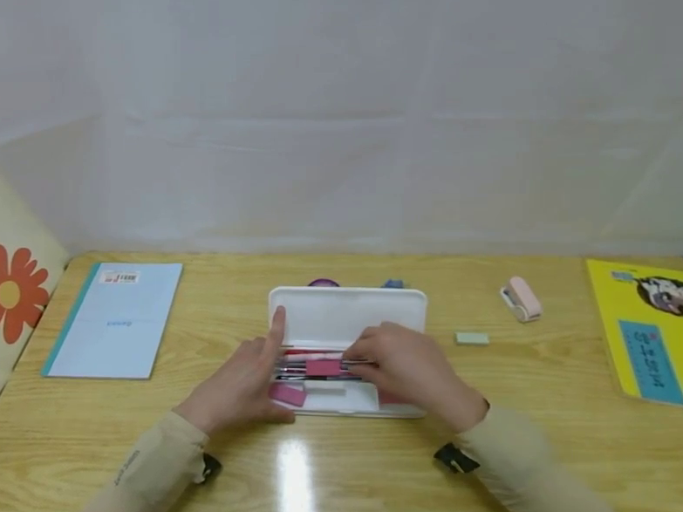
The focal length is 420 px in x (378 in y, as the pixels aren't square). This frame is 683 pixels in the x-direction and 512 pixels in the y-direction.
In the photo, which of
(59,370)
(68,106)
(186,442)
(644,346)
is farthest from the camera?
(644,346)

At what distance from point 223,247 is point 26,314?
0.296m

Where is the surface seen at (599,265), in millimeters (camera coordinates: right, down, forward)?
(396, 17, 703)

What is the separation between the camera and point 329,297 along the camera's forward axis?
0.557 m

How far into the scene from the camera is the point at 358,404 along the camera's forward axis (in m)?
0.527

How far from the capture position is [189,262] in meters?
0.663

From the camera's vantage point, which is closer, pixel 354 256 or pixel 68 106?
pixel 68 106

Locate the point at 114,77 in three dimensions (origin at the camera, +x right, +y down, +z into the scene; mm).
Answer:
(-255, -221, 455)

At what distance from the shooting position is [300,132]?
20.69 inches

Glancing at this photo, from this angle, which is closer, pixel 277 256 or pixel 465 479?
pixel 465 479

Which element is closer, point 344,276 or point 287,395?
point 287,395

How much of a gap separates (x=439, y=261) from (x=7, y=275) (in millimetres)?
625

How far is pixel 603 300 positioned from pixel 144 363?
2.141ft

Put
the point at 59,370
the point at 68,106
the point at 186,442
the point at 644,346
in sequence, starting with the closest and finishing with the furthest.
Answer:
the point at 186,442, the point at 68,106, the point at 59,370, the point at 644,346

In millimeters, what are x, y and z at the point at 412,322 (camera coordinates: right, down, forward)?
(91, 95, 562)

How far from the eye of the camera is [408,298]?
1.845 ft

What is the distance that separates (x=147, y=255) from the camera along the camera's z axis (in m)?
0.665

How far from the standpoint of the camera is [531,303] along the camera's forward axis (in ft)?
2.042

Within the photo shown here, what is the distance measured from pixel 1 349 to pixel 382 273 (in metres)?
0.545

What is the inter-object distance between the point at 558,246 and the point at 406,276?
0.791ft

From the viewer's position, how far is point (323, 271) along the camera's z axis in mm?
677

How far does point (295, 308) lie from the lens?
556mm

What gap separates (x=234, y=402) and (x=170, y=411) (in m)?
0.065
